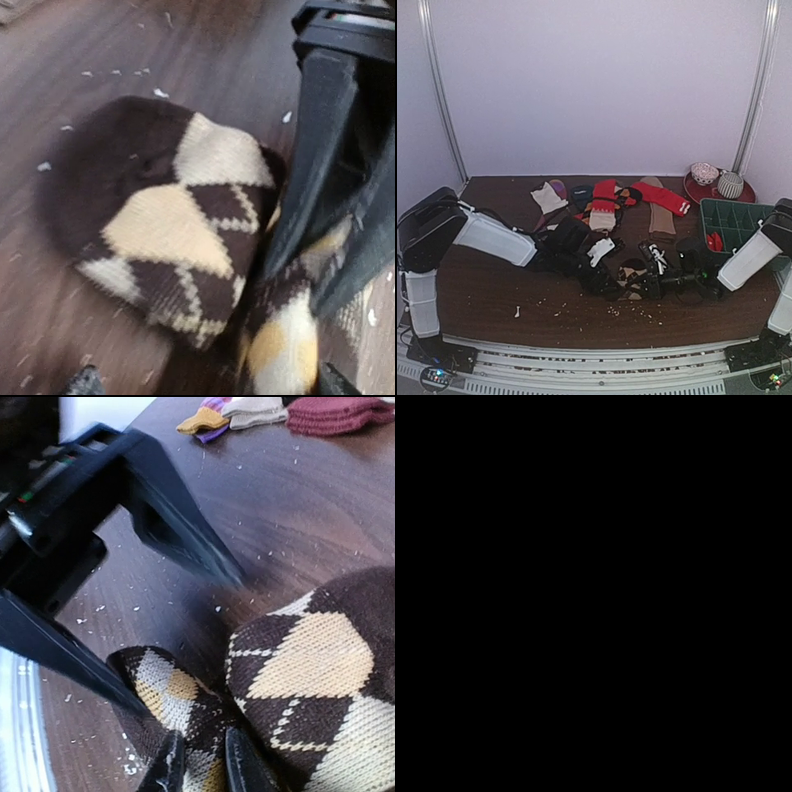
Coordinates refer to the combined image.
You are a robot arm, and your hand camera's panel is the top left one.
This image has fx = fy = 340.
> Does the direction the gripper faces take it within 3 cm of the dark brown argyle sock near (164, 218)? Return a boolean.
false
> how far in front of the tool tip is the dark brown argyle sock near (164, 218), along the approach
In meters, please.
around 0.033 m
